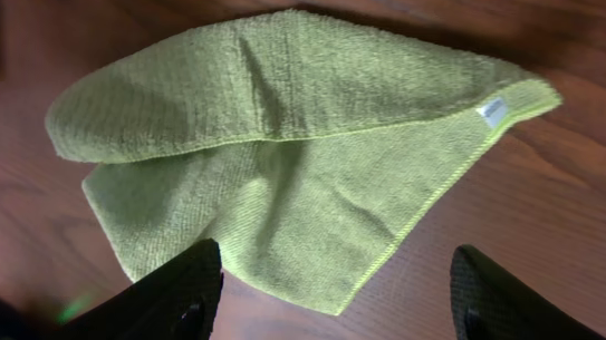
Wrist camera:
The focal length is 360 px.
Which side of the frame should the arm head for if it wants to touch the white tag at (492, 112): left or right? Right
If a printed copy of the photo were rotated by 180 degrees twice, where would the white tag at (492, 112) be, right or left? Right
